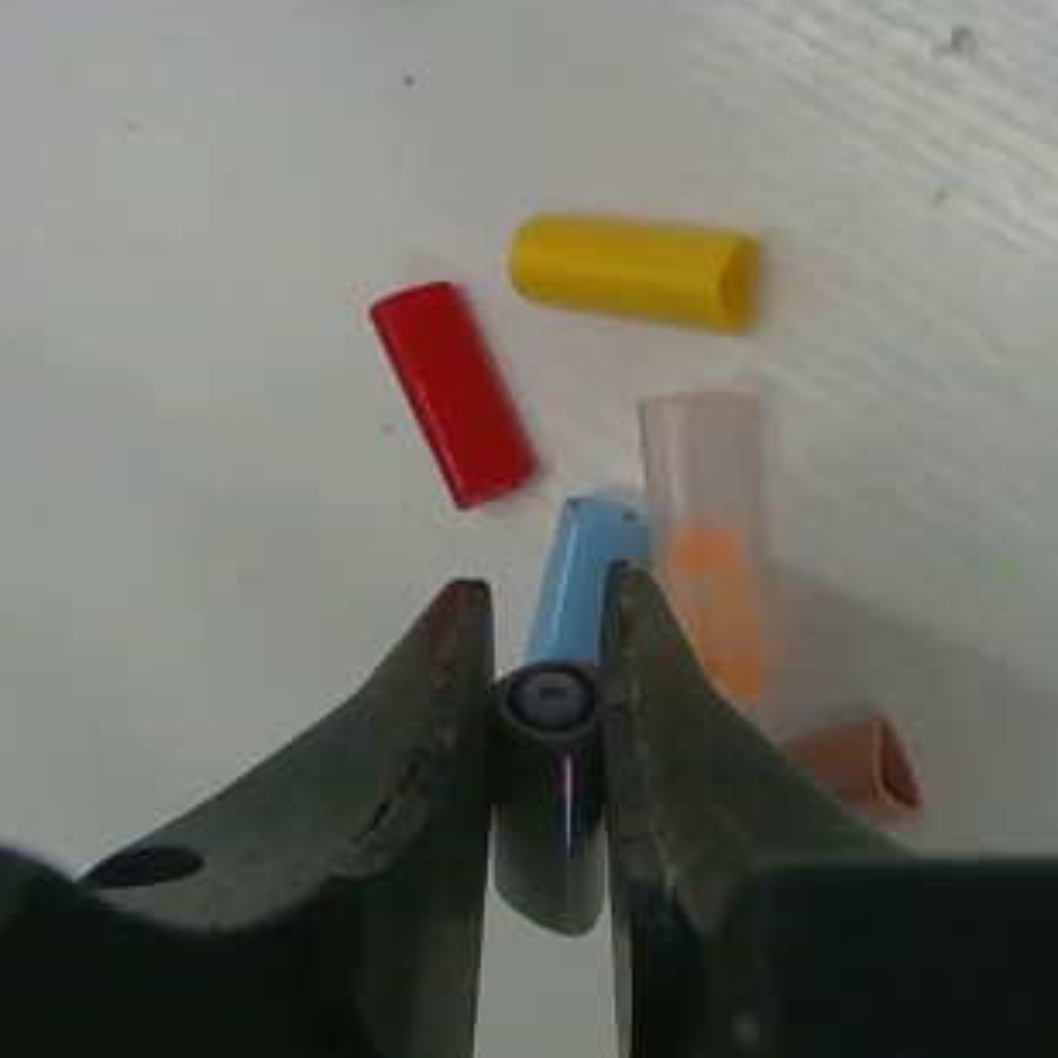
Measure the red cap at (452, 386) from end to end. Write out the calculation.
Real span ≈ 3.1 cm
Opposite edges: (409, 290), (501, 493)
Span in pixels = √((501 − 409)² + (493 − 290)²) = 223 px
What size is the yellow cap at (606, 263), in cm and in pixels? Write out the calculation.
Real span ≈ 3.2 cm
Opposite edges: (514, 250), (752, 284)
Span in pixels = √((752 − 514)² + (284 − 250)²) = 240 px
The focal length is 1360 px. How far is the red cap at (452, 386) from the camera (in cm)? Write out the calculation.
Distance from the camera = focal length × real span ÷ span in pixels = 1360 × 3.1 ÷ 223 = 18.9 cm
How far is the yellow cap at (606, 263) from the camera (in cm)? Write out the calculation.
Distance from the camera = focal length × real span ÷ span in pixels = 1360 × 3.2 ÷ 240 = 18.1 cm
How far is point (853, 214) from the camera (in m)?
0.166
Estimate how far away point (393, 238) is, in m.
0.196
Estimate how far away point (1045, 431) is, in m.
0.157
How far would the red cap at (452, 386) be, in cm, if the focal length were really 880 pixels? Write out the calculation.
Distance from the camera = focal length × real span ÷ span in pixels = 880 × 3.1 ÷ 223 = 12.2 cm
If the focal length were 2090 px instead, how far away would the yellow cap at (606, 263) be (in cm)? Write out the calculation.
Distance from the camera = focal length × real span ÷ span in pixels = 2090 × 3.2 ÷ 240 = 27.9 cm
